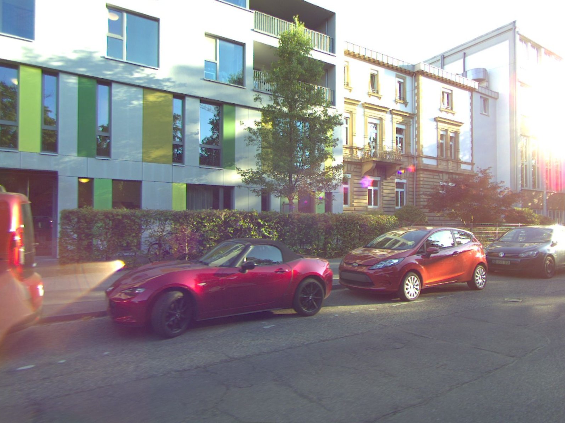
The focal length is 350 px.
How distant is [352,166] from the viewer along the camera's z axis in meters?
22.9

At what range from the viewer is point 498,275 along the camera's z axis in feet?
31.7

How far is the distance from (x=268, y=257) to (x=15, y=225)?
3282 millimetres

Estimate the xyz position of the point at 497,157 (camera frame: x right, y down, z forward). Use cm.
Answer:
(1878, -455, 3158)

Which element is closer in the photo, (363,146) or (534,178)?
(363,146)

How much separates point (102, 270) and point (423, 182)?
2314cm

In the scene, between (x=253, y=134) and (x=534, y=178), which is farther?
(x=534, y=178)

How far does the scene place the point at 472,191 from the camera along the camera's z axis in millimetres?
20597

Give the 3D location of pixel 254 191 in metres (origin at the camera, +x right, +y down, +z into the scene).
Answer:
(-1.39, -0.94, 16.92)

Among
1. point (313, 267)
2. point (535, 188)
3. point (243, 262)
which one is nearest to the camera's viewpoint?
point (243, 262)

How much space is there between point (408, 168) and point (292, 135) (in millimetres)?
15067

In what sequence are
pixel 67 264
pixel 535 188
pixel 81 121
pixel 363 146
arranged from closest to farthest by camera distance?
pixel 67 264
pixel 81 121
pixel 363 146
pixel 535 188

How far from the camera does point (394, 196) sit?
26.6 m

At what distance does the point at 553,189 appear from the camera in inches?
1364

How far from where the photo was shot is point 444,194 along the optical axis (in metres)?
21.5

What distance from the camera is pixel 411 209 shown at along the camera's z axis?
21.4m

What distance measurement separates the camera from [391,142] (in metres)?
23.5

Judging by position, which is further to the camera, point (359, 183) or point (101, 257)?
point (359, 183)

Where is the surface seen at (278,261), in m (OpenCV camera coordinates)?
(-0.07, 0.77, 5.55)

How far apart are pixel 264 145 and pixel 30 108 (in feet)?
29.4

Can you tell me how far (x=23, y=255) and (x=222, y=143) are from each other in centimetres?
1282

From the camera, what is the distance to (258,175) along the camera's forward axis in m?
14.5

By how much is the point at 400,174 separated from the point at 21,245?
24.8 m
